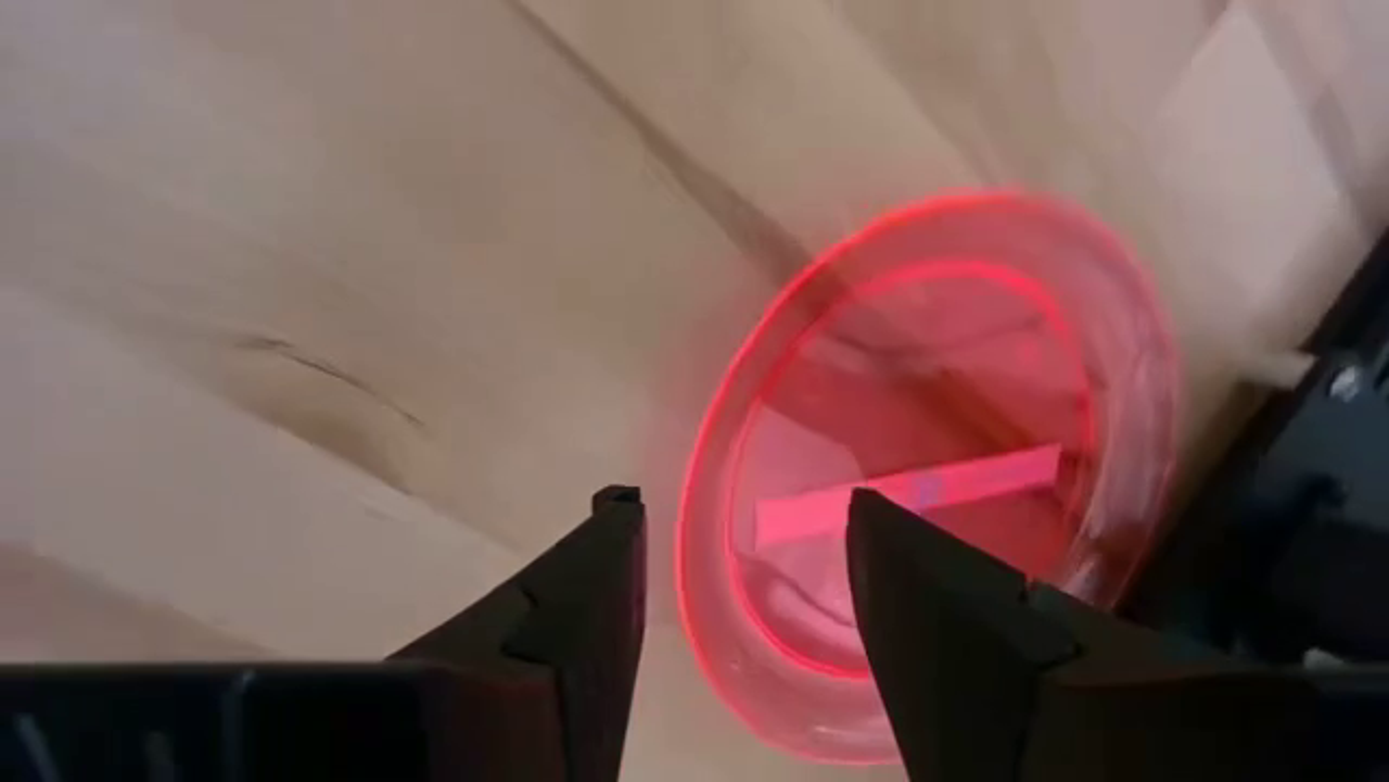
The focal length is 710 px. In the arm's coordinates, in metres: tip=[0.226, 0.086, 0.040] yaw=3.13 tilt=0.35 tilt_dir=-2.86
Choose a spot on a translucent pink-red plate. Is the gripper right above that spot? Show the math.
Translucent pink-red plate: at (934, 465)
Spot straight below the gripper: (648, 410)
Offset right in the picture: about 0.087 m
Offset up in the picture: about -0.026 m
Picture right, in the arm's axes = (cos(yaw), sin(yaw)) = (cos(3.13), sin(3.13)) = (-1.000, 0.012)
Picture up, in the arm's axes = (-sin(yaw), cos(yaw)) = (-0.012, -1.000)
Move = offset right * picture right + offset up * picture up = 0.087 * (-1.000, 0.012) + (-0.026) * (-0.012, -1.000) = (-0.087, 0.027) m
Target = tip + move = (0.226, 0.086) + (-0.087, 0.027) = (0.139, 0.113) m
Distance to move = sqrt((-0.087)^2 + 0.027^2) = 0.091 m
Lined up (within 0.02 m)? 0.091 >= 0.02, so no
